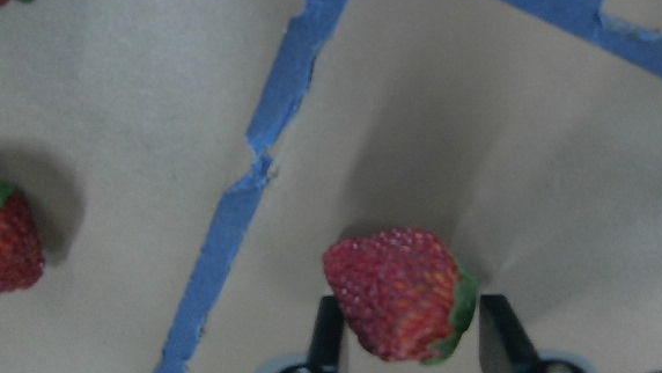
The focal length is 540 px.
Looking at the picture, what's the actual width of the strawberry @ x=402, y=290? Roughly is fine.
Answer: 3 cm
